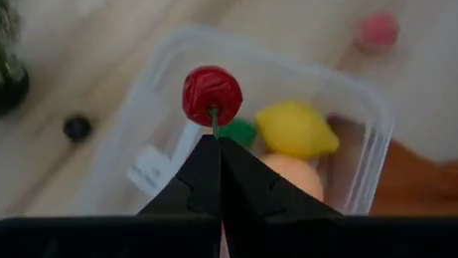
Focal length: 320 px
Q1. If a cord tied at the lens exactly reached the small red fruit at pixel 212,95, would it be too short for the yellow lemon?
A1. yes

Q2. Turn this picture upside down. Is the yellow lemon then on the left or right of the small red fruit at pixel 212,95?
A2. left

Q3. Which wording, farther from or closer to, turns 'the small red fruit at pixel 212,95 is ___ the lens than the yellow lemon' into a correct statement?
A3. closer to

